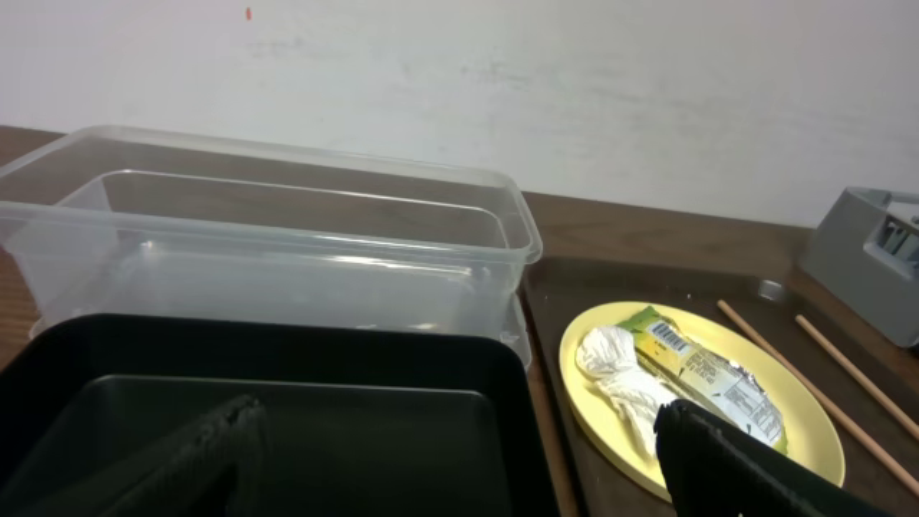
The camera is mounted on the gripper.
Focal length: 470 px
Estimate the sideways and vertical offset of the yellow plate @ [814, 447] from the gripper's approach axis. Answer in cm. Right 22.8 cm / down 16.8 cm.
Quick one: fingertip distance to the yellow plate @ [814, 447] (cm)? 31.9 cm.
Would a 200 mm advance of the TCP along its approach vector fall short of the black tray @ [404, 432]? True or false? False.
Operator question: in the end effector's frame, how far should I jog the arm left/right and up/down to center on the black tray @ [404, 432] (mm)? Left 34 mm / down 139 mm.
